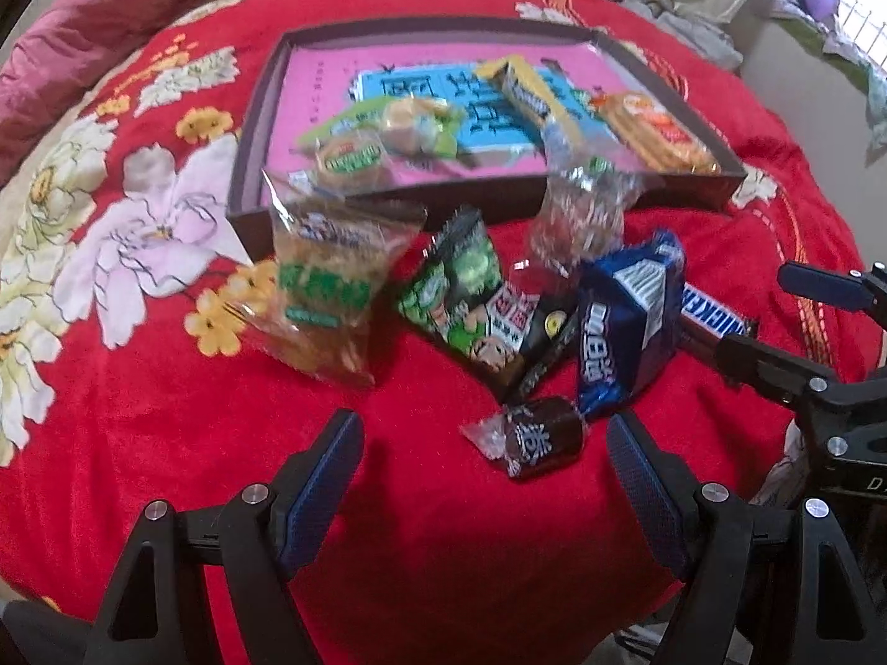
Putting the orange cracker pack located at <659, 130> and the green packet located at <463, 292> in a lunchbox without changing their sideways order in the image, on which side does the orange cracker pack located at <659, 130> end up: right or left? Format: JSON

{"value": "right"}

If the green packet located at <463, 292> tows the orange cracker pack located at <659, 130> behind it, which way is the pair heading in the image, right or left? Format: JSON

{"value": "left"}

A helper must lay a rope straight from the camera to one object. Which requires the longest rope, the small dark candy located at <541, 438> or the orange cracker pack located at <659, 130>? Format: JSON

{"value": "the orange cracker pack"}

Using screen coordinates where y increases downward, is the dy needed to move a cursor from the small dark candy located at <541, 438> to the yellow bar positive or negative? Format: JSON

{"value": "negative"}

